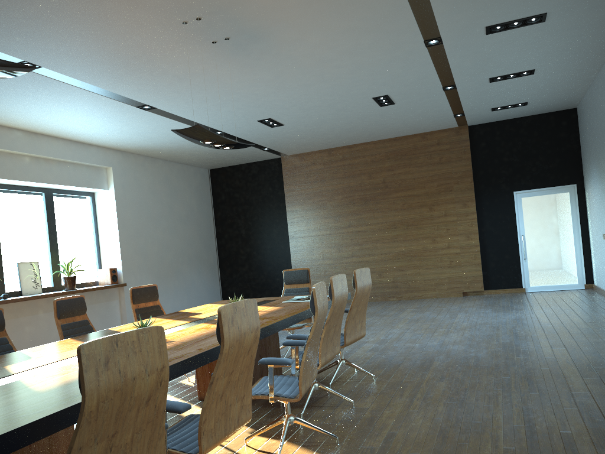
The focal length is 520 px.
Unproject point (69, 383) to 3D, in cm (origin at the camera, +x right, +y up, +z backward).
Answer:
(-119, -67, -266)

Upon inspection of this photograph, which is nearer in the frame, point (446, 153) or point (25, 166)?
point (25, 166)

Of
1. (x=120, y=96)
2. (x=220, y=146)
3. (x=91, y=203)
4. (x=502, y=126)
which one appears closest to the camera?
(x=220, y=146)

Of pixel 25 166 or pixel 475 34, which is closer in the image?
pixel 475 34

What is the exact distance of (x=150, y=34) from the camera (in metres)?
5.38

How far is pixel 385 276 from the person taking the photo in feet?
39.7

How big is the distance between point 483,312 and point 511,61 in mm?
4043

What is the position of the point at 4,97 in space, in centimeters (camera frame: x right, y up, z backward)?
(-389, 200, -682)

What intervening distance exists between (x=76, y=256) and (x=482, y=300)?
784cm

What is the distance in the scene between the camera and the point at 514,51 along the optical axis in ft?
22.8

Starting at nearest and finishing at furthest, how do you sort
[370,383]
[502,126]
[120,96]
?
[370,383]
[120,96]
[502,126]

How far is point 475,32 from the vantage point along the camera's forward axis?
20.3 ft

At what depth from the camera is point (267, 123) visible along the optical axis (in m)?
9.53

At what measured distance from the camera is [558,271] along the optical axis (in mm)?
10952

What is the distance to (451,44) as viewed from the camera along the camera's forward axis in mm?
6484

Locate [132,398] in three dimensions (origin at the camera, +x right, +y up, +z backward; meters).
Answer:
(-0.63, -0.54, -1.93)

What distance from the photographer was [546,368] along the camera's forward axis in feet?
16.5

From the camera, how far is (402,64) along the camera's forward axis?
7.05 meters

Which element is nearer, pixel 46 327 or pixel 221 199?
pixel 46 327

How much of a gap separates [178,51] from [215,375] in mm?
4460

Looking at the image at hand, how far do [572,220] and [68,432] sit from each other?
10.6m

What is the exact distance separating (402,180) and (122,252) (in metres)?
6.25

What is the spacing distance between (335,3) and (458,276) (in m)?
7.76
